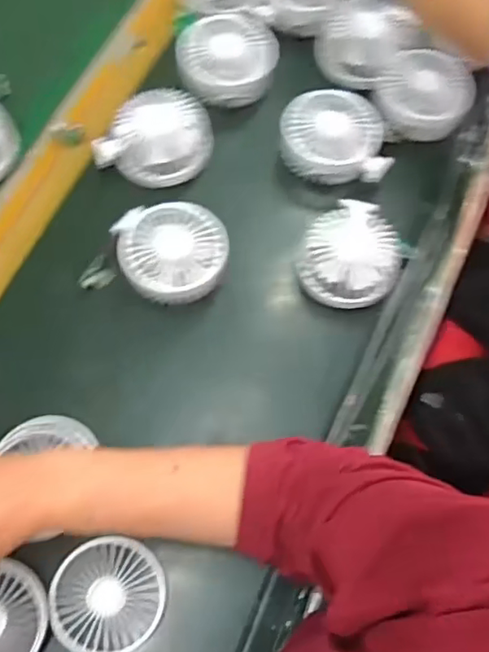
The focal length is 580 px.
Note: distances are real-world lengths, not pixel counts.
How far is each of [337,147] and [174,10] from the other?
0.255 meters

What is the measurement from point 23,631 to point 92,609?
0.168 feet

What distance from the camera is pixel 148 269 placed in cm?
51.8

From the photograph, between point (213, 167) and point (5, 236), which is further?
point (213, 167)

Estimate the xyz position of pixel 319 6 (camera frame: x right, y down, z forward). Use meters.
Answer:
(0.080, -0.336, 0.667)

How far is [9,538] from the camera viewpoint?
1.134 feet

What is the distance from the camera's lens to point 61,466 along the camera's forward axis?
35.4cm

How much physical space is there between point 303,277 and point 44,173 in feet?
0.882

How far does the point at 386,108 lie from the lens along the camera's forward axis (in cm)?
62.3

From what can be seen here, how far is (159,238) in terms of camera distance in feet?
1.737

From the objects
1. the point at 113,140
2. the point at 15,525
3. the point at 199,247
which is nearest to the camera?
the point at 15,525

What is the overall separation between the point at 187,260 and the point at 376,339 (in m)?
0.189

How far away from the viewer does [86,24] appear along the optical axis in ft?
2.643

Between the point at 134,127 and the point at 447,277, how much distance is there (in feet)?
1.107

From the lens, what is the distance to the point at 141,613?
43.1 centimetres

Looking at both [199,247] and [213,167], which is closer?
[199,247]

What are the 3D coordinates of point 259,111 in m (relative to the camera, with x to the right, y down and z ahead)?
(0.017, -0.224, 0.649)

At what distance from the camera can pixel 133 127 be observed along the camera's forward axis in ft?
1.927

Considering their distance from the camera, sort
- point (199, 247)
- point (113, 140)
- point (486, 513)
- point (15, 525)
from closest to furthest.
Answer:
point (486, 513) < point (15, 525) < point (199, 247) < point (113, 140)

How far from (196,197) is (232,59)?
15.1 centimetres

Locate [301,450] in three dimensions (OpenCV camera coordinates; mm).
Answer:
(41, 91, 405)

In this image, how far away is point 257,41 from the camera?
0.631m

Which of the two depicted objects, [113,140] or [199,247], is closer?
[199,247]
